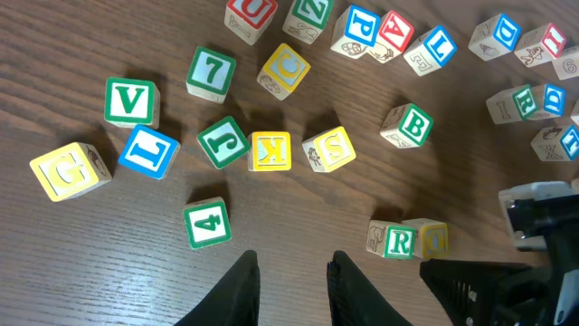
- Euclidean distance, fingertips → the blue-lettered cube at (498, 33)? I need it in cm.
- roughly 33.4 cm
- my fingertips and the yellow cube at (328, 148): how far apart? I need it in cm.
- 15.6 cm.
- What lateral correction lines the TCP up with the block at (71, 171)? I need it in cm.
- From here, 14.3 cm to the left.
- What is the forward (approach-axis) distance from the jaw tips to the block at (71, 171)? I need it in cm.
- Roughly 9.7 cm.
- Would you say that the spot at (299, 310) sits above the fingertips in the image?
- No.
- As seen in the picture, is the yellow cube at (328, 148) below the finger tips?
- No.
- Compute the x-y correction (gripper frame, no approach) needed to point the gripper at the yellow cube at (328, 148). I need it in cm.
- You'd move 3.1 cm to the right and 2.3 cm down.
